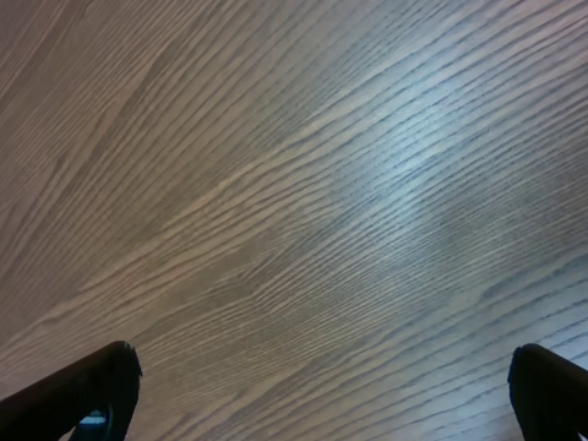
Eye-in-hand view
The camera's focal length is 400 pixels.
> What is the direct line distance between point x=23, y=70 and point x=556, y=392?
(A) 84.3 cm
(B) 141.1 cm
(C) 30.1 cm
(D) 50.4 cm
D
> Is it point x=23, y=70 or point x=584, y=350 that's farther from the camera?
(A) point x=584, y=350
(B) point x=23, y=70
B
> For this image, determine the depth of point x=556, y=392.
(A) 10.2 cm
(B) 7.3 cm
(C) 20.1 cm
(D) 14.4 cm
B
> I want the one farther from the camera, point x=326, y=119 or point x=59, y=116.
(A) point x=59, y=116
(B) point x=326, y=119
A
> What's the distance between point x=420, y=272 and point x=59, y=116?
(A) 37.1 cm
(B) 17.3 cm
A
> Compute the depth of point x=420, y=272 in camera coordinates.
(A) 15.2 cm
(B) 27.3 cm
B
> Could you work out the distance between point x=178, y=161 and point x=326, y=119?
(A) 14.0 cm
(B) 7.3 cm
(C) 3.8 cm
A
